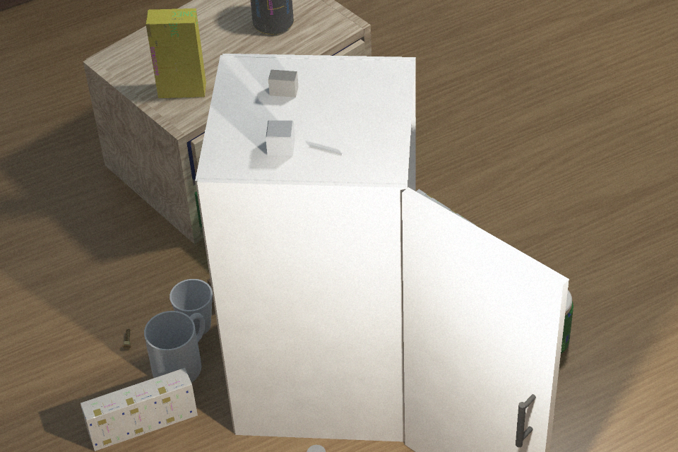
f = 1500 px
Input: Measure the mug located at [172, 337] to the box located at [176, 53], straight line. Reply in plain English.
Output: As the crow flies, the mug located at [172, 337] to the box located at [176, 53] is 0.52 metres.
Input: How far is the surface at [133, 101] from me, looking through this camera? Reply in plain English.
Output: From where the picture was taken, the surface at [133, 101] is about 2.82 metres away.
Input: how far away is the cube located at [280, 138] from the camera in this shot
Reply in plain English.
Output: The camera depth at the cube located at [280, 138] is 2.18 metres.
Input: Estimate the camera's range to the mug located at [172, 337]. Reply in plain English.
Output: The photo places the mug located at [172, 337] at a depth of 2.74 metres.
